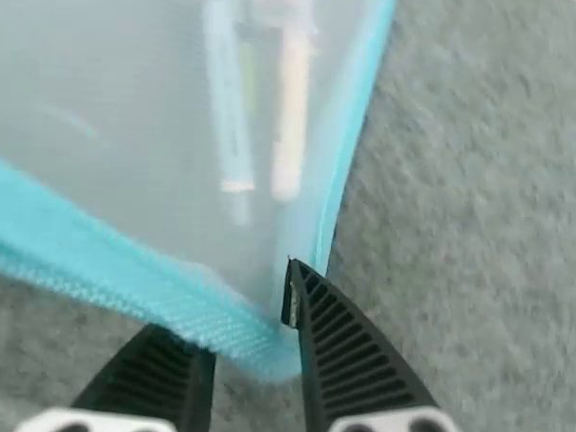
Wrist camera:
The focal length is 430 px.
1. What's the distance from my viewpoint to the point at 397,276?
16.7 cm
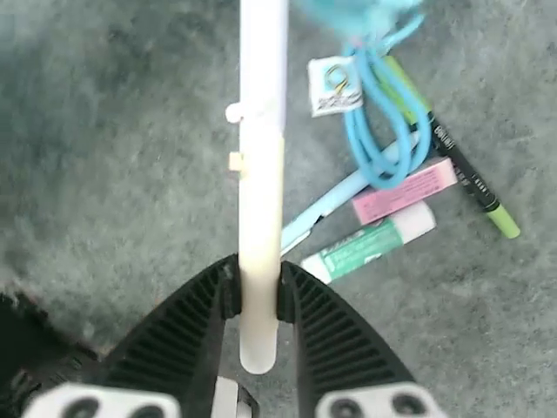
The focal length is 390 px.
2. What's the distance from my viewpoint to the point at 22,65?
23.3 cm
